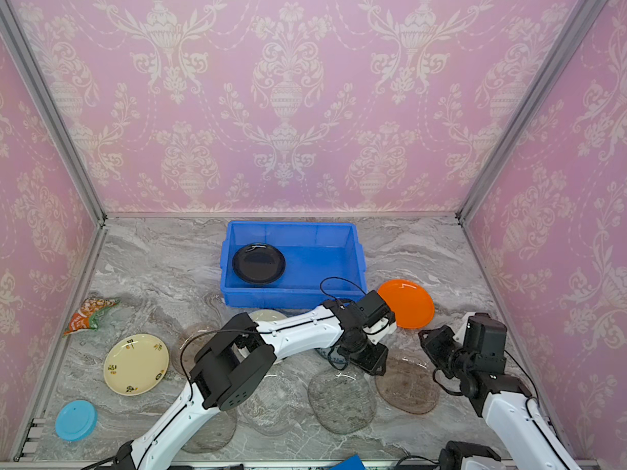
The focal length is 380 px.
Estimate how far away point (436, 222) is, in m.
1.218
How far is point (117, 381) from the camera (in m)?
0.883
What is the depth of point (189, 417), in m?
0.596
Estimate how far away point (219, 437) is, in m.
0.814
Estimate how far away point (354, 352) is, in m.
0.800
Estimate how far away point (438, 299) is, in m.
1.037
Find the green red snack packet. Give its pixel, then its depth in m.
(91, 312), 0.980 m
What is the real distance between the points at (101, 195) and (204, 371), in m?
0.843
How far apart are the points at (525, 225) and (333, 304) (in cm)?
64.4
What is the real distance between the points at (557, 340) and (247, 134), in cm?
92.1
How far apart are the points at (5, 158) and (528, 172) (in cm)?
125.4
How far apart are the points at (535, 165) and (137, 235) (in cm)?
111.7
